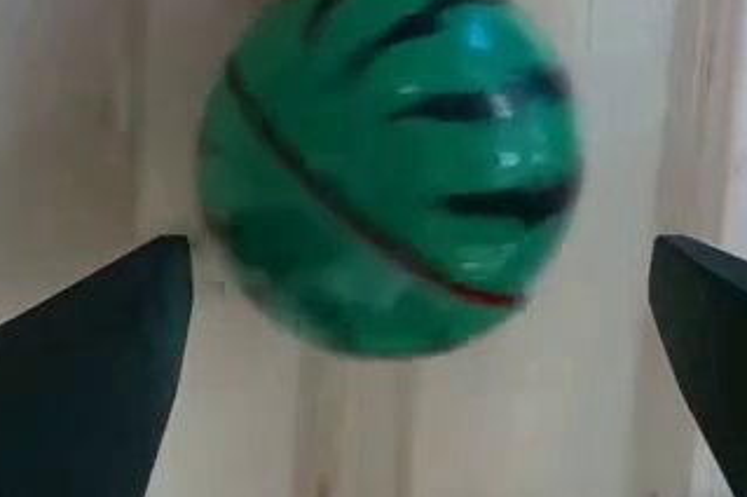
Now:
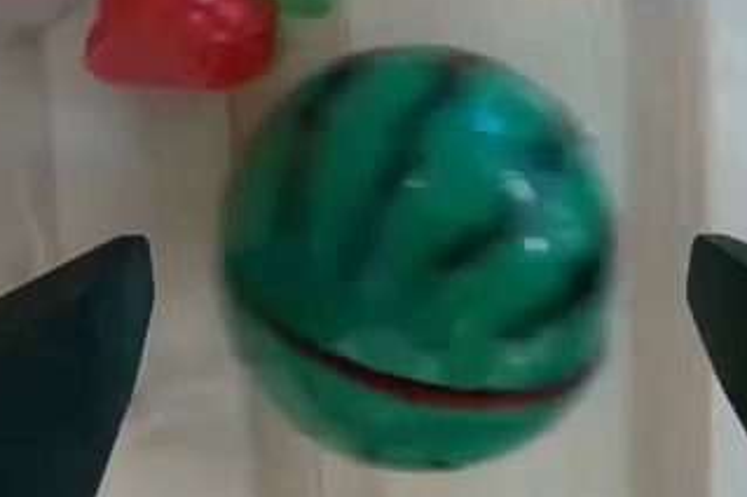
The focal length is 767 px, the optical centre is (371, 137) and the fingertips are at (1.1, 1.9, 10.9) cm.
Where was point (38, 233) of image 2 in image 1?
[124, 82]
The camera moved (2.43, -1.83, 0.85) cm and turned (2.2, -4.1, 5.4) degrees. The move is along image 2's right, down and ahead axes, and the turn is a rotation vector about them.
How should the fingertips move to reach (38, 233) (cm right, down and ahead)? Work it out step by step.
In image 1: (124, 82)
Lens distortion: small
With the camera's turn undone = (124, 82) rotated by (-2.2, 4.1, -5.4) degrees = (181, 133)
Disparity in x = 181 - 38 = 143 px
Pixels from centre = 181 - 371 = -190 px
Depth = (focal length * move right - pixels from centre * move ahead) / disparity = (767 * 2.43 - (-190) * 0.85) / 143 = (1863.81 - (-161.5)) / 143 = 2025.31 / 143 = 14.2 cm
Right of the camera = (x - centre x) * depth / focal length = (38 - 371) * 14.2 / 767 = -6.2 cm
Down from the camera = (y - centre y) * depth / focal length = (233 - 137) * 14.2 / 767 = 1.8 cm
From the fingertips = (right, down, depth) - fingertips = (-6.2, 1.8, 14.2) - (1.1, 1.9, 10.9) = (-7.3, -0.1, 3.3) cm
Between the fingers? no
